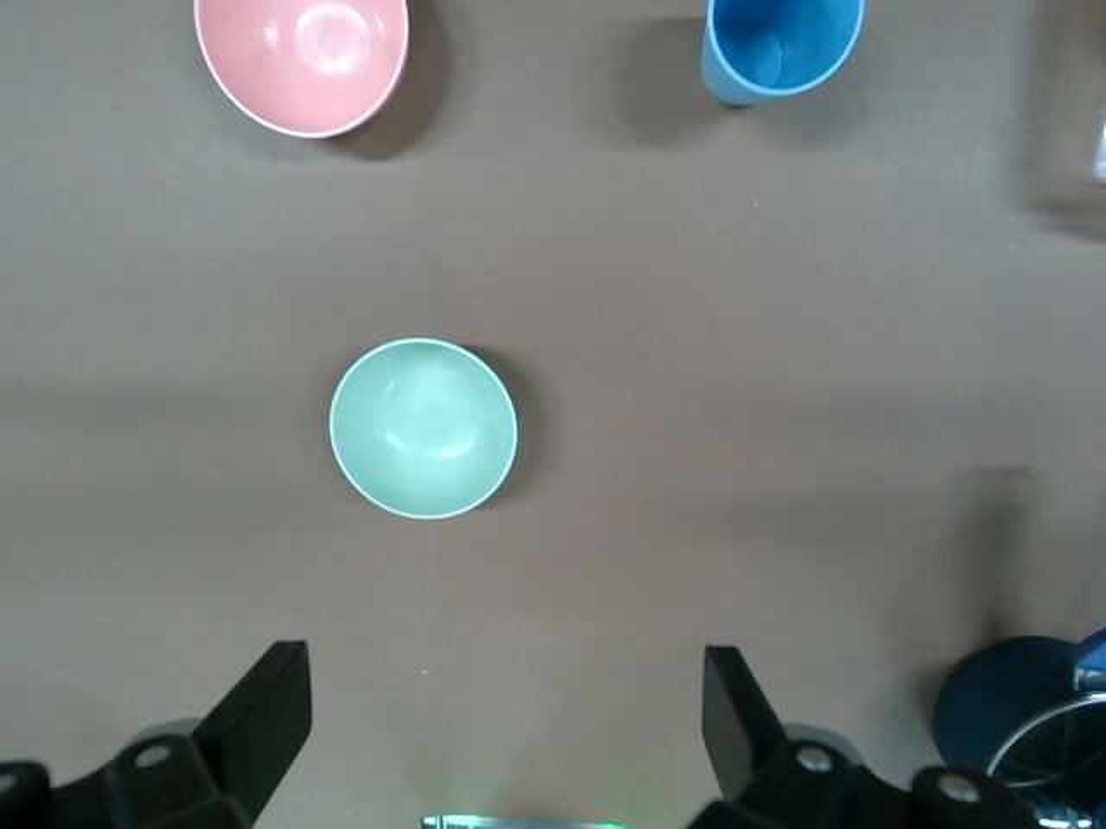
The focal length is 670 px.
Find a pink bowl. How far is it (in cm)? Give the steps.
Location: (308, 68)
Opposite edges: (211, 69), (401, 69)
Size in pixels = 401 - 211 = 190 px
Physical size ~ 12.1 cm
Distance from the camera = focal length * physical size / size in pixels = 670 * 12.1 / 190 = 42.7 cm
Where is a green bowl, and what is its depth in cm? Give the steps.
Location: (424, 423)
Opposite edges: (330, 429), (515, 429)
Size in pixels = 515 - 330 = 185 px
Physical size ~ 13.7 cm
Distance from the camera = focal length * physical size / size in pixels = 670 * 13.7 / 185 = 49.6 cm
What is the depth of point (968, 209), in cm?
47.7
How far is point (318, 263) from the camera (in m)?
0.51
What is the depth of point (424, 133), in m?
0.48
